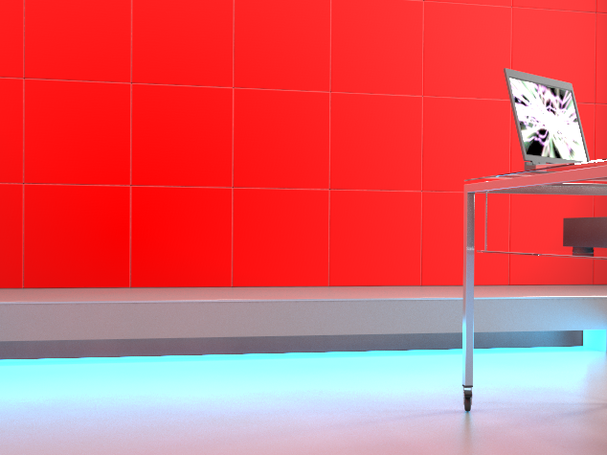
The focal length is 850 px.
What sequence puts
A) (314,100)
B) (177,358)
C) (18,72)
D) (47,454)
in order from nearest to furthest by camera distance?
(47,454), (177,358), (18,72), (314,100)

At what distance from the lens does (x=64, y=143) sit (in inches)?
161

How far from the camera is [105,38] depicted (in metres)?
4.14

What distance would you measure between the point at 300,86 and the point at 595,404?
2.32 meters

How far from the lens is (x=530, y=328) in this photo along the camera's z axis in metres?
3.73

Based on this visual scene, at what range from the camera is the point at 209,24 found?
13.9ft

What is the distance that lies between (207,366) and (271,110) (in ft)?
4.97

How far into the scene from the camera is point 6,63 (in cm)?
405

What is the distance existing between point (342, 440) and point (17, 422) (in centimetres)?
90

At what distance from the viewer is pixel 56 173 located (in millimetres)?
4091

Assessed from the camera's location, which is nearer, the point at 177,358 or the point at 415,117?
the point at 177,358

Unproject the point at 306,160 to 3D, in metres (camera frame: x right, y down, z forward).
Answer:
(0.02, -0.34, 4.34)

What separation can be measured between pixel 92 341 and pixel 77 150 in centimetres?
104

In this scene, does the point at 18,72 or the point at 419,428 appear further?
the point at 18,72

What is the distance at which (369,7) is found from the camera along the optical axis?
4.41 m

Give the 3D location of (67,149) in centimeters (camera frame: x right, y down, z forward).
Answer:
(-113, -37, 410)

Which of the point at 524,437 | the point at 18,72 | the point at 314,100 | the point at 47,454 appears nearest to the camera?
the point at 47,454

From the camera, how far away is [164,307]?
3403 millimetres

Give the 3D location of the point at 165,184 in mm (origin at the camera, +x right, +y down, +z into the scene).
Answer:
(-682, -212, 4198)

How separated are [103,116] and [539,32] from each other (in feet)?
7.72

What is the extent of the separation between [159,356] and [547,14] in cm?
278

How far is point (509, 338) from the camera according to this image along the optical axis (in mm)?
3922

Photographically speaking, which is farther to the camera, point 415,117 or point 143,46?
point 415,117
